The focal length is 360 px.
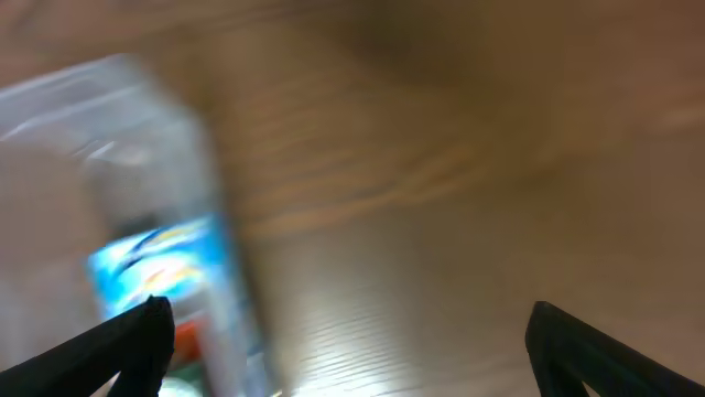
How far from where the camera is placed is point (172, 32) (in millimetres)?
321

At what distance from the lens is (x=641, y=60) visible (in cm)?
31.2

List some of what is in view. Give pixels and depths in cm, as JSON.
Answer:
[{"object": "container", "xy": [110, 131], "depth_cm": 32.2}]

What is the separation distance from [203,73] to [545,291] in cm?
36.3

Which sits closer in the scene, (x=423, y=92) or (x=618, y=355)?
(x=618, y=355)

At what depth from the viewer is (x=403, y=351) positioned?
0.317 meters

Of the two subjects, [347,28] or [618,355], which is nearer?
[618,355]

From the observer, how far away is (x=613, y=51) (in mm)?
313

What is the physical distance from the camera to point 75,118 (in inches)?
12.71

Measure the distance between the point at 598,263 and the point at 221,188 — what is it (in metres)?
0.341

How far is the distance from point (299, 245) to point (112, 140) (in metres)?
0.194

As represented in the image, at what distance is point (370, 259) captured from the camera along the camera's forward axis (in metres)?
0.318

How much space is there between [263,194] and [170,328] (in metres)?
0.230

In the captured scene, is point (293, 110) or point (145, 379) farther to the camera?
point (293, 110)

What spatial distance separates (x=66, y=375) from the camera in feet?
0.199

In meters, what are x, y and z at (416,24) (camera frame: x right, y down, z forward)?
(0.060, -0.153, 0.317)

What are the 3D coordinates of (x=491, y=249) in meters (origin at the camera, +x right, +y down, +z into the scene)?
(0.126, 0.047, 0.315)

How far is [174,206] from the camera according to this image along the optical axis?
1.052ft
